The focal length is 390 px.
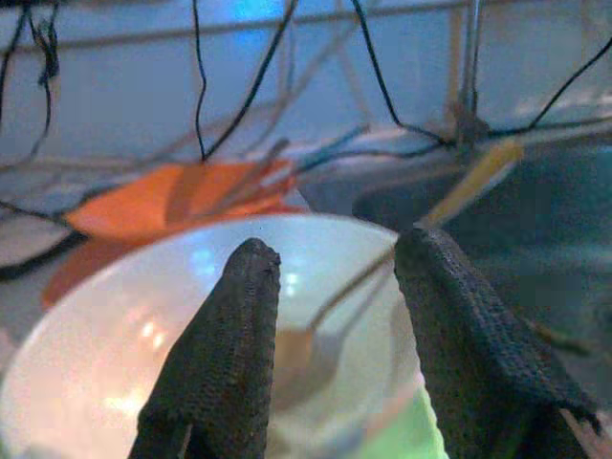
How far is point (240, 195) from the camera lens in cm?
37.0

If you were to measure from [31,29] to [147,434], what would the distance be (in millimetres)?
500

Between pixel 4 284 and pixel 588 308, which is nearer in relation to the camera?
pixel 4 284

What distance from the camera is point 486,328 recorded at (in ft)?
0.203

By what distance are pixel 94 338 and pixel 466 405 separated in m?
0.168

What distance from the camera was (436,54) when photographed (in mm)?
539

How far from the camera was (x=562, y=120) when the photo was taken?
0.634 meters

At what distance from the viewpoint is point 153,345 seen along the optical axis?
19.1 cm

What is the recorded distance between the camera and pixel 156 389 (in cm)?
6.0

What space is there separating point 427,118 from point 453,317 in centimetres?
56.3

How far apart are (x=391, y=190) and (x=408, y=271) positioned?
1.405 feet

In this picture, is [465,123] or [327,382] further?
[465,123]

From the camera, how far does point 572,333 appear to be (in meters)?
0.491

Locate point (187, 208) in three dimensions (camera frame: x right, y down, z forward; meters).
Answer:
(-0.127, -0.025, 0.407)

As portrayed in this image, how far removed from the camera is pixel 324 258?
0.677 feet

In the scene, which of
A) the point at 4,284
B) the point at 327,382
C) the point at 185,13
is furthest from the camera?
the point at 185,13

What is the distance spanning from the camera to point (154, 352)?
0.190m

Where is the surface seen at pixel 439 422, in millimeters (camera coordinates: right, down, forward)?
(25, 36, 74)

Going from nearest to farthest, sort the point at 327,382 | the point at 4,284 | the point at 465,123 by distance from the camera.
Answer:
1. the point at 327,382
2. the point at 4,284
3. the point at 465,123

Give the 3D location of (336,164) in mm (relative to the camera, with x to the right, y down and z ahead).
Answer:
(40, -98, 564)

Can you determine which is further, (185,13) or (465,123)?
(465,123)

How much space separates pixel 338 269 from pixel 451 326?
0.431 feet

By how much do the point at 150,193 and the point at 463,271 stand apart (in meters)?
0.384
